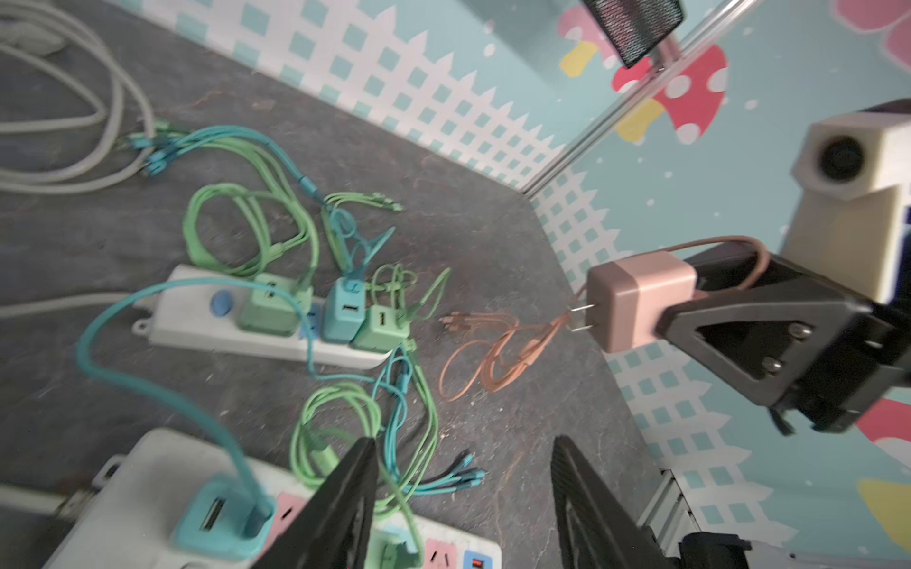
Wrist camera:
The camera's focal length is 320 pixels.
Would a 2 cm slot accommodate the plug near (381, 334) widthwise?
Answer: No
Compare the depth of the green adapter near (267, 316) and the power strip near (150, 481). Which is farther?
Answer: The green adapter
Tell me how far into the scene the plug near (381, 334) sits, measured from the camera.
Answer: 28.3 cm
